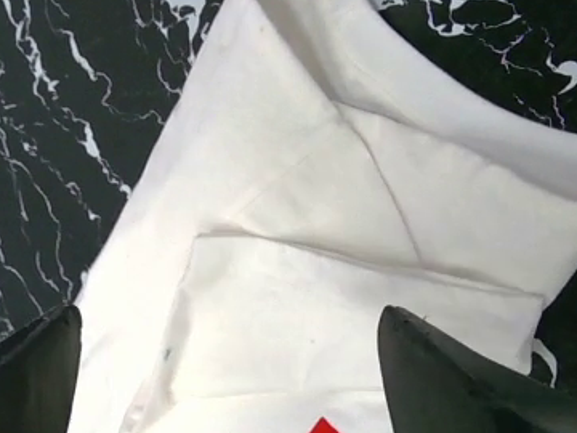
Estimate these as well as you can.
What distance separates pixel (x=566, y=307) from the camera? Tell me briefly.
10.6 inches, roughly.
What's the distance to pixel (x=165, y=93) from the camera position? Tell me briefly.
I'd estimate 16.1 inches.
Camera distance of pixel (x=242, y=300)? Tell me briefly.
The depth is 14.2 inches.
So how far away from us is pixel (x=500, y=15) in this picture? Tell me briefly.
It's roughly 11.4 inches from the lens.
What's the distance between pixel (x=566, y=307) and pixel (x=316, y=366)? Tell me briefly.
It's about 4.9 inches.
